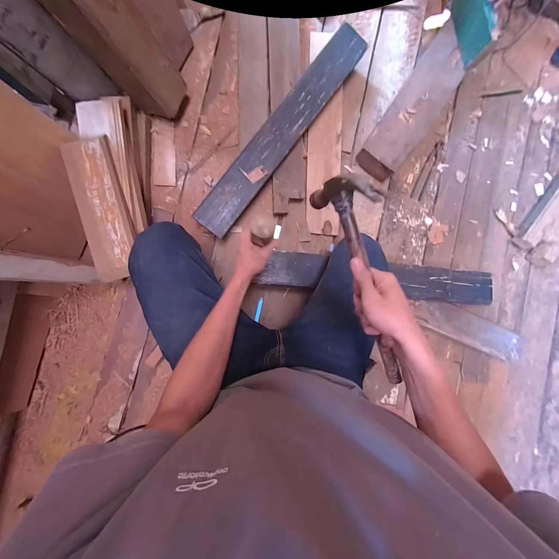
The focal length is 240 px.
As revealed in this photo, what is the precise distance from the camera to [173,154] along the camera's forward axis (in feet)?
2.397

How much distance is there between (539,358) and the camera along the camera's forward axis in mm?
856

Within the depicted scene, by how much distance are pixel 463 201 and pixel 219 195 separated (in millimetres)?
830

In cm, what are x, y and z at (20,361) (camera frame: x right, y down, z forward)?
(-67.3, 21.3, 63.1)

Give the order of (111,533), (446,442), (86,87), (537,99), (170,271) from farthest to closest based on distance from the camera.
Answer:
(537,99)
(86,87)
(170,271)
(446,442)
(111,533)

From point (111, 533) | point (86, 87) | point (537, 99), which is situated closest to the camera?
point (111, 533)

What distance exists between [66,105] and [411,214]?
3.608ft

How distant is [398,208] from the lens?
2.706 feet

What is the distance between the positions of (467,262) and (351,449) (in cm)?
88.2

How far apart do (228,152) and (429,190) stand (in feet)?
2.250

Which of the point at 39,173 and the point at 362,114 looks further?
the point at 362,114

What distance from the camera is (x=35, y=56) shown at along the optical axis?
1.693 feet

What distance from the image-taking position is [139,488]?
200mm

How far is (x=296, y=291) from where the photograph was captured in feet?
2.575

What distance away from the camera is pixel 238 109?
76.8 centimetres

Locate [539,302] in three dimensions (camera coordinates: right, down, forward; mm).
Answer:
(935, 83, 873)

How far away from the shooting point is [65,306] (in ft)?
2.271

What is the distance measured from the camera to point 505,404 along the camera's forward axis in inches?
33.38

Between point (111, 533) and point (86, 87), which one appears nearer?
point (111, 533)

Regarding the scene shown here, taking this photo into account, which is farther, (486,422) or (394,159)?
(486,422)

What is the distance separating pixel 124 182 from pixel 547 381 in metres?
1.481

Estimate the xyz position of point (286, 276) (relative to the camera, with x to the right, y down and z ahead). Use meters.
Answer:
(0.019, -0.009, 0.693)

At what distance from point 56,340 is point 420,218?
1189mm
